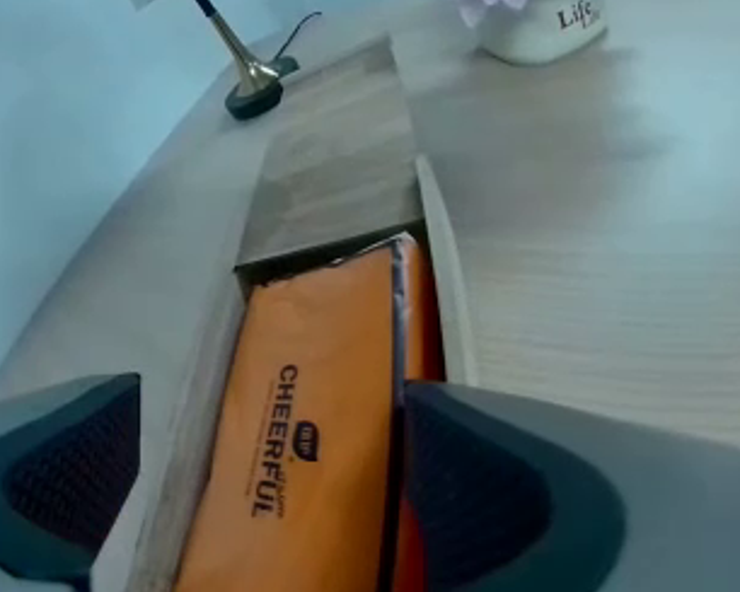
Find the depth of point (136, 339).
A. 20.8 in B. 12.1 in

B

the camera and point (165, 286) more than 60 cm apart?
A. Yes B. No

B

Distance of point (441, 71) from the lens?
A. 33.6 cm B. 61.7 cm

A

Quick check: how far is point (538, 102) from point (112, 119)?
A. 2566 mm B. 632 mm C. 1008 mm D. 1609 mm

B

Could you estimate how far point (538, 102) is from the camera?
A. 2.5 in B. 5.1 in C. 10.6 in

C

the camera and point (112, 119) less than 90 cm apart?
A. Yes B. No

A

